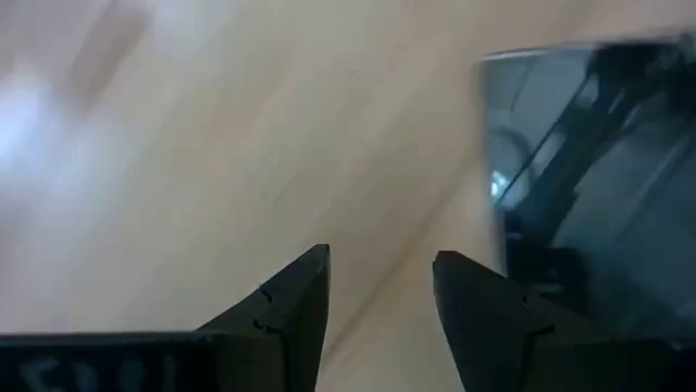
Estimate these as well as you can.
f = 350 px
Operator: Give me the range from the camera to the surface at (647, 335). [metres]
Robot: The depth is 0.126 metres.
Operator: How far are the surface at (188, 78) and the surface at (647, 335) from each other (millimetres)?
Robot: The distance is about 207 millimetres.
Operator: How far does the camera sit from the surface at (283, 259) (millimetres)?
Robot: Around 144 millimetres.
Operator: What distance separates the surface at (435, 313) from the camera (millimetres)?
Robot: The surface at (435, 313) sits about 135 millimetres away.
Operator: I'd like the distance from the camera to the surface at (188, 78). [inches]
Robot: I'd say 6.0 inches.
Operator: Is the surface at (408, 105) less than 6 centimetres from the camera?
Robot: no
